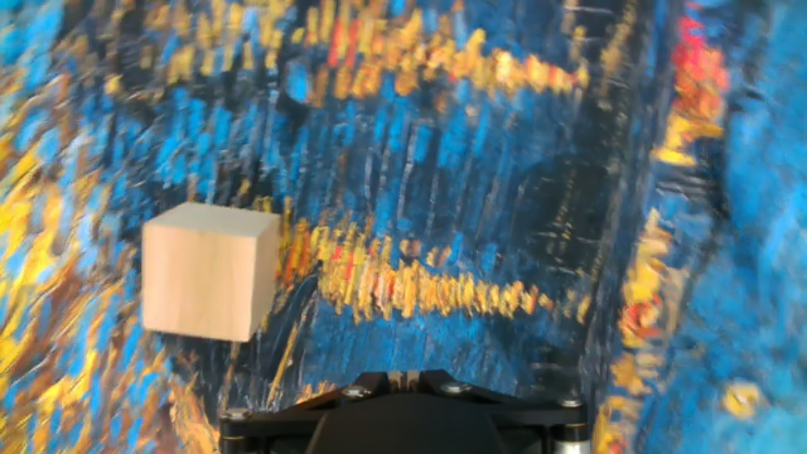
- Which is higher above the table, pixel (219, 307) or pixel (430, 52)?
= pixel (219, 307)
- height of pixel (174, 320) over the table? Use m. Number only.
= 0.060
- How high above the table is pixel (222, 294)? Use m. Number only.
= 0.059
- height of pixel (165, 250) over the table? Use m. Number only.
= 0.060
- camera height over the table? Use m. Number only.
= 0.349
